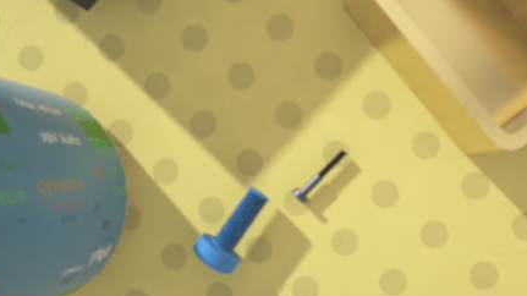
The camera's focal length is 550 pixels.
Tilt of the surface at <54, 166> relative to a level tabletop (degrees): 90
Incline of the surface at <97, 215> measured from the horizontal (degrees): 90
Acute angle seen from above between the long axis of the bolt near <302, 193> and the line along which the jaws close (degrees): 45
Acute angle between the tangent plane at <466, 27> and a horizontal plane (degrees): 0
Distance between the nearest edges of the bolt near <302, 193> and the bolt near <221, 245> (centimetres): 0.8
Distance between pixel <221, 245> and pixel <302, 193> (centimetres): 3.1
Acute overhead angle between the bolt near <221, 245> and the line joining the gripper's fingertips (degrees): 54
